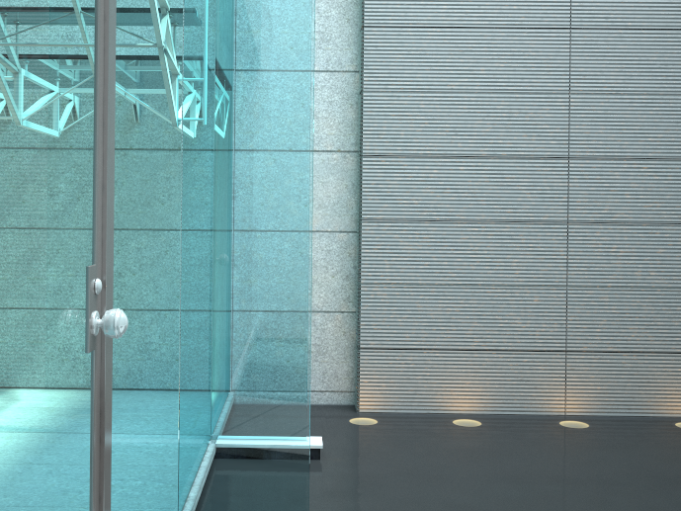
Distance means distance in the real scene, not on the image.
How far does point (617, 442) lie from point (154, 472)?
2388 mm

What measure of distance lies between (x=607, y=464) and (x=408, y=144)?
1677mm

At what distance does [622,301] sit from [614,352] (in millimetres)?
246

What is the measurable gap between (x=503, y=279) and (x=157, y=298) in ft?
8.18

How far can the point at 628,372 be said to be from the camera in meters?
4.32

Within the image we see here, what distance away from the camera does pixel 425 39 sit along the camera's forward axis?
13.8 ft

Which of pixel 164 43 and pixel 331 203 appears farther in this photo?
pixel 331 203

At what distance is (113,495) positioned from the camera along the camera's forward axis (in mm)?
1633

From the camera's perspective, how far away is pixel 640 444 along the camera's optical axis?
3820mm

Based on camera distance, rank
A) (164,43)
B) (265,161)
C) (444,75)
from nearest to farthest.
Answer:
(164,43) < (265,161) < (444,75)

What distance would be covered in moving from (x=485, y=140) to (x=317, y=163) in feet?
2.72

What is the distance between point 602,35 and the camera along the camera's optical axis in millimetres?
4241

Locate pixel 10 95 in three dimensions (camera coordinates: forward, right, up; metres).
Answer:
(1.01, -0.39, 0.19)

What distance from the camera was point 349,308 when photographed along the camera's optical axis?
4433mm

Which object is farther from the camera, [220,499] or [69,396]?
[220,499]

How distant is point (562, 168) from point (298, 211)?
2136mm

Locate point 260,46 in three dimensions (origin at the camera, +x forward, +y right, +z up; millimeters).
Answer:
(2483, -229, 598)

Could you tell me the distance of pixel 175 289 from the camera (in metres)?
2.41

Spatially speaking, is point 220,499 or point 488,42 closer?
point 220,499

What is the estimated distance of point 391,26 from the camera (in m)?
4.22

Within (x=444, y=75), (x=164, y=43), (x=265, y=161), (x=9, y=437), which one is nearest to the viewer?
(x=9, y=437)

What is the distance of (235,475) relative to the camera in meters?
2.54

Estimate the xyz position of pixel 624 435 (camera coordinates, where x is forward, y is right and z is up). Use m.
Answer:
(3.97, 1.24, -0.79)
